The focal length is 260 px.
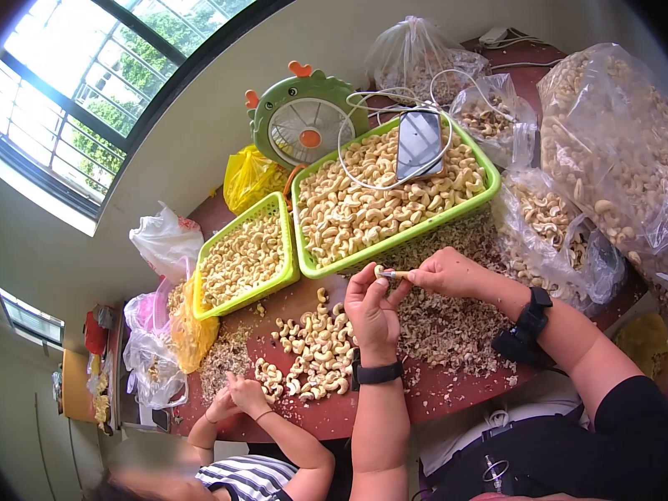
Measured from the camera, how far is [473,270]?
28.1 cm

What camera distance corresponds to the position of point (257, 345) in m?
0.525

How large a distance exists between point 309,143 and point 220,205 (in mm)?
603

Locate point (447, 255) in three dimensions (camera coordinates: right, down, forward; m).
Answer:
(0.143, 0.005, 0.303)

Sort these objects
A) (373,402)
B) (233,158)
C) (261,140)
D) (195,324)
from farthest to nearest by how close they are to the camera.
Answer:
(233,158) → (195,324) → (261,140) → (373,402)

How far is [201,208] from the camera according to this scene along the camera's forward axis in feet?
3.246

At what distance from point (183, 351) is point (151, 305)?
0.336 m

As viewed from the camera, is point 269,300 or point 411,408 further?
point 269,300

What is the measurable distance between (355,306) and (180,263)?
696 millimetres

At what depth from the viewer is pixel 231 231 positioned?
64.2 centimetres

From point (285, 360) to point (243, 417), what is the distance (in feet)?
0.676

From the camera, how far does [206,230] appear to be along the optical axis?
0.921 meters

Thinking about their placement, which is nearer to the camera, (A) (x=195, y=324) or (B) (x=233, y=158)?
(A) (x=195, y=324)

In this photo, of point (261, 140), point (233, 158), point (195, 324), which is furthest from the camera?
point (233, 158)

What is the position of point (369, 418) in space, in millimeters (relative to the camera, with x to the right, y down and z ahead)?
(48, 225, 289)

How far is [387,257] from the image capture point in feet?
1.445

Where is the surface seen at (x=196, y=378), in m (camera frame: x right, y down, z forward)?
(-0.399, 0.366, 0.598)

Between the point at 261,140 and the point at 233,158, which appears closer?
the point at 261,140

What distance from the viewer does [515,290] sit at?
0.250m

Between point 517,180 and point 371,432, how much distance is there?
42.5 cm

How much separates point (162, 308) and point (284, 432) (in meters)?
0.682

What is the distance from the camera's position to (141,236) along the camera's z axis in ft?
2.348

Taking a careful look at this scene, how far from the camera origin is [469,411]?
34.5 cm
